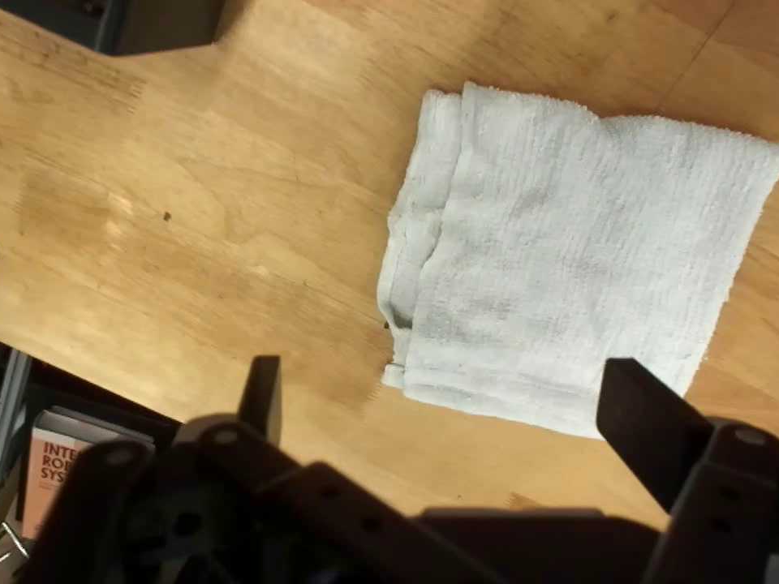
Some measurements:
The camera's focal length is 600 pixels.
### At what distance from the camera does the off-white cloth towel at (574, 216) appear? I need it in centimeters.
About 33.9 cm

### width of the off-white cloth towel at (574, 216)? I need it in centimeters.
About 20.2 cm

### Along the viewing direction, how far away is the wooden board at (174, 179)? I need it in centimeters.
About 37.1 cm

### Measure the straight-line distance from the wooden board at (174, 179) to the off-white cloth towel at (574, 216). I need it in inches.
About 9.4 in

